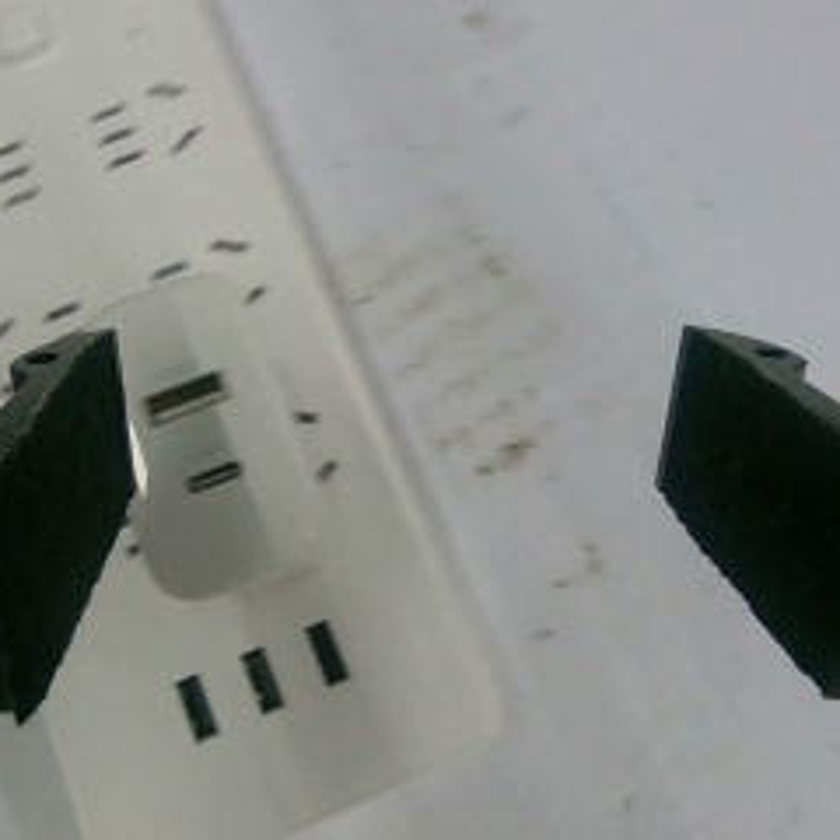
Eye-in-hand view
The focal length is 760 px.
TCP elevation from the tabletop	8 cm.
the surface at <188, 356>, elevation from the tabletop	3 cm.
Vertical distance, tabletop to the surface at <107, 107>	3 cm.
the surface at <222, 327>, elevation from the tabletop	3 cm.
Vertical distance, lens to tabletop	19 cm.
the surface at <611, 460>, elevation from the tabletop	0 cm.
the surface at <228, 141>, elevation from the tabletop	3 cm.
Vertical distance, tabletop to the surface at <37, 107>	3 cm.
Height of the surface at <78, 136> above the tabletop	3 cm.
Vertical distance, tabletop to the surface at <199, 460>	3 cm.
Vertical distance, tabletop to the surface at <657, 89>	0 cm.
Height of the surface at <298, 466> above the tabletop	3 cm.
